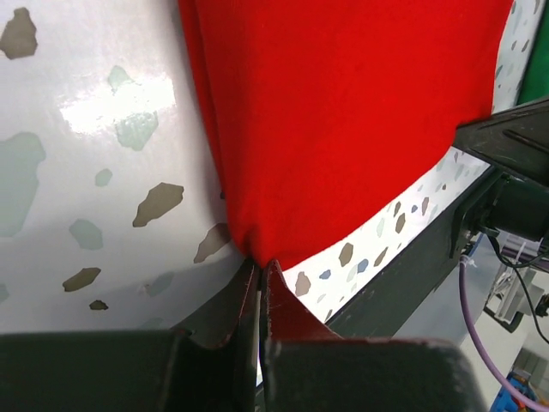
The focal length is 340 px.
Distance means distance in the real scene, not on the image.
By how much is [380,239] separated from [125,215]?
188 mm

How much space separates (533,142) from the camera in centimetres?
22.8

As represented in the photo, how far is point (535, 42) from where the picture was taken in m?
0.328

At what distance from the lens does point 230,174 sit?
0.117 meters

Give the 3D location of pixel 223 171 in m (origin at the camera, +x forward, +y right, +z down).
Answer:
(0.117, -0.020, -0.013)

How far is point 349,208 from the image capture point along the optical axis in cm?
18.7

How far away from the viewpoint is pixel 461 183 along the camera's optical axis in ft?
1.108

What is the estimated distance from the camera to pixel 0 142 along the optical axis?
0.074 m

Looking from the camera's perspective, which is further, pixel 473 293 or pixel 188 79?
pixel 473 293

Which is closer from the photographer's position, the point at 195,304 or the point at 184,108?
the point at 184,108

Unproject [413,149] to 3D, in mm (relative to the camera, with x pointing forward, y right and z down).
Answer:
(216, 87, -38)

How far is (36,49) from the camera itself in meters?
0.072

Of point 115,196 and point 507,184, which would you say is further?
point 507,184

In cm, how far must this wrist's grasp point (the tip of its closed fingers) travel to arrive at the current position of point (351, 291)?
11.7

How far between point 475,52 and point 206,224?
0.217m

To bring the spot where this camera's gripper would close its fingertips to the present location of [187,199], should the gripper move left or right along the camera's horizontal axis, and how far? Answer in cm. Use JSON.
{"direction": "left", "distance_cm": 2.4}

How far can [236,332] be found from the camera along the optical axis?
0.071m

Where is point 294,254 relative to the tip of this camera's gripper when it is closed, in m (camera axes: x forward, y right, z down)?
(0.014, 0.015, -0.002)

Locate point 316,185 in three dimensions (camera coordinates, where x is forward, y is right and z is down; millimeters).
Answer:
(156, 17, -11)

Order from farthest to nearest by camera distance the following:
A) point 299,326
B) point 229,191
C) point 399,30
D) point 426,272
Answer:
point 426,272
point 399,30
point 229,191
point 299,326

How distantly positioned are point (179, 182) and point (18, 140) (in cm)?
4.4

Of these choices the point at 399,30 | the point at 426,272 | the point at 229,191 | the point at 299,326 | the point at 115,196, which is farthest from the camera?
the point at 426,272

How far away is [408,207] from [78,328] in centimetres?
22.9

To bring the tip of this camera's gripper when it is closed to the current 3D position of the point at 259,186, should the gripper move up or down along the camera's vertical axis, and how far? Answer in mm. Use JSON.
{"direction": "up", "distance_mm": 33}

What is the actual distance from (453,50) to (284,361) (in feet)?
0.753

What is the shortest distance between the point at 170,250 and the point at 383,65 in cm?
12.7

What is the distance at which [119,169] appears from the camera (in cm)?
9.5
